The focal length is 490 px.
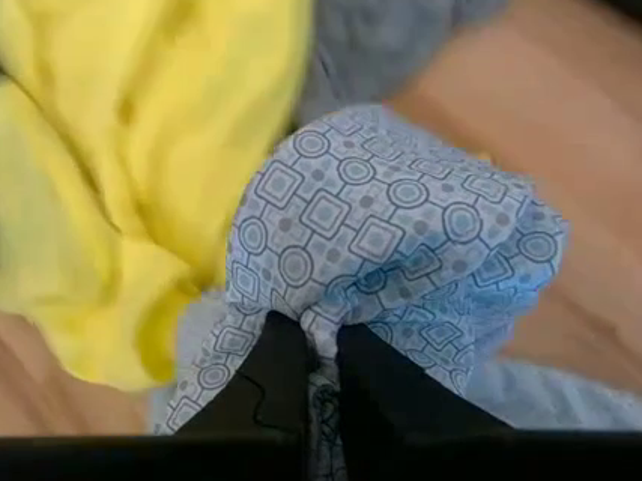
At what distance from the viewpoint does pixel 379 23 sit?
11.50 inches

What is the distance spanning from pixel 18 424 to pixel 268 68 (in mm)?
280

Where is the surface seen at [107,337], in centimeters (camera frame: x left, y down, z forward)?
(11.7, 5.3, 25.6)

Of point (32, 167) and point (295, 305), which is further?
point (32, 167)

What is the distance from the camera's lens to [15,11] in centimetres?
28.8

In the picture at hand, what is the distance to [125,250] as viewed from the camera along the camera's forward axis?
0.256 metres

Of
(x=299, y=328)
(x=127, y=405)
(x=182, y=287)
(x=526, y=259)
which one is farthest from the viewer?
(x=127, y=405)

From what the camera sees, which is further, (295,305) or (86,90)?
(86,90)

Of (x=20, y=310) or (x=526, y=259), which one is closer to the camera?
(x=526, y=259)

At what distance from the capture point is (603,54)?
0.942ft

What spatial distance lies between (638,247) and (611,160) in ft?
0.158

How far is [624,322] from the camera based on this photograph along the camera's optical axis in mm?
261

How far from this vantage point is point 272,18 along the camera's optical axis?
23.8cm

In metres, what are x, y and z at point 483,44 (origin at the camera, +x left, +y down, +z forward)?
(-0.095, -0.116, 0.300)

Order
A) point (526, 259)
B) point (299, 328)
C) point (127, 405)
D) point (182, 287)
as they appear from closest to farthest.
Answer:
point (299, 328) < point (526, 259) < point (182, 287) < point (127, 405)

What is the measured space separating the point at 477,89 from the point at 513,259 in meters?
0.209

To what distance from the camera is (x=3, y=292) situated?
0.278 metres

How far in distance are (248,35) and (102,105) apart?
0.090 metres

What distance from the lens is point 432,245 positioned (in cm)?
10.2

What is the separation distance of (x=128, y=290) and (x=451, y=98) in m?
0.216

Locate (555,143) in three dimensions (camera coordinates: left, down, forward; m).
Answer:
(-0.128, -0.053, 0.283)

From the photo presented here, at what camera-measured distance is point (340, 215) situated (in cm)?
10.3

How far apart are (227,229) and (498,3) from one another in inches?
8.23
